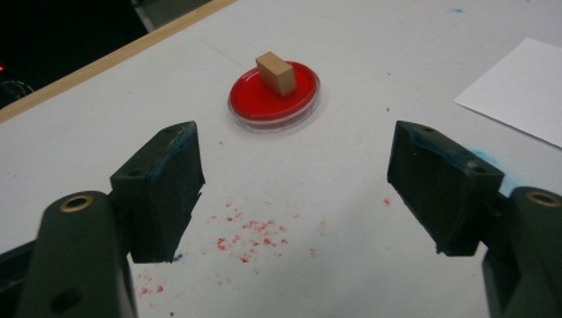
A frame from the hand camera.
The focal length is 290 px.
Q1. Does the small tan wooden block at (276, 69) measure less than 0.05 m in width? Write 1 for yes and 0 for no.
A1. 1

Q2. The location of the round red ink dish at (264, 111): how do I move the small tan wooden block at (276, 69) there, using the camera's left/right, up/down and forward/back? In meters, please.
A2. Left by 0.010 m; down by 0.032 m; forward by 0.006 m

